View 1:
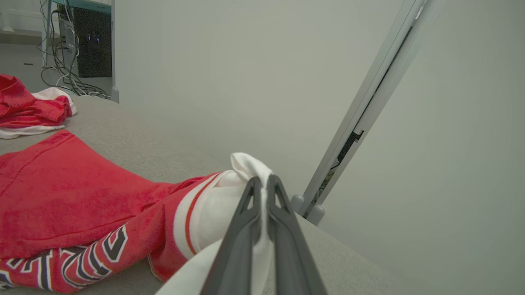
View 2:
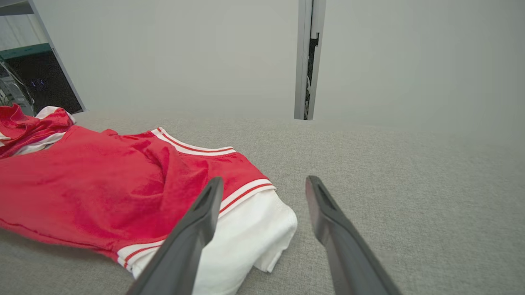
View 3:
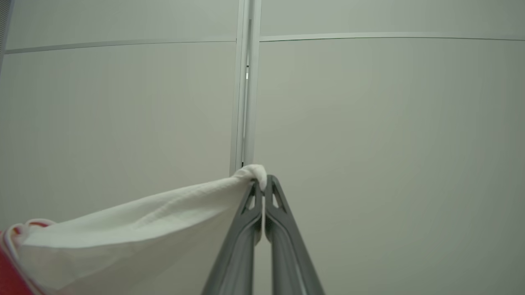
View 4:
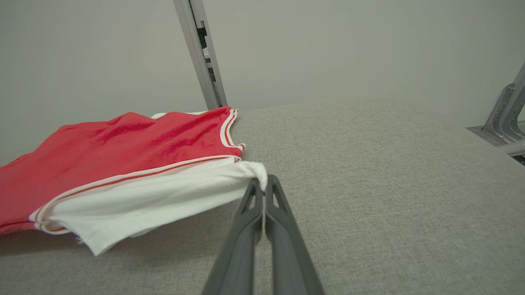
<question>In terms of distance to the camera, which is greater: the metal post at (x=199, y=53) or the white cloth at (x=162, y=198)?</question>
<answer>The metal post.</answer>
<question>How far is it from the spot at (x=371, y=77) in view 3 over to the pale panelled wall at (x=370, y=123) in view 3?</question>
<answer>Roughly 14.7 centimeters.</answer>
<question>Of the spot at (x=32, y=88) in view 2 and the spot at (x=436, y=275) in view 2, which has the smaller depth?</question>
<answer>The spot at (x=436, y=275) in view 2.</answer>
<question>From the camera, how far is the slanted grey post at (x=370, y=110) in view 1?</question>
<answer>Roughly 50.0 centimeters.</answer>
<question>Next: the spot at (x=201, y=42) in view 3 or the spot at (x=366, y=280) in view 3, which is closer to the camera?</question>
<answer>The spot at (x=366, y=280) in view 3.</answer>
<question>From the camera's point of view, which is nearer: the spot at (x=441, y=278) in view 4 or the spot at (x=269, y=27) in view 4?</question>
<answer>The spot at (x=441, y=278) in view 4.</answer>
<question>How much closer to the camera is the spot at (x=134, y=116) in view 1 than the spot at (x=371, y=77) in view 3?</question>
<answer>14.1 centimeters.</answer>
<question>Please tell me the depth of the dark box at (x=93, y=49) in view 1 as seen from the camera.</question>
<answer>Roughly 146.0 centimeters.</answer>
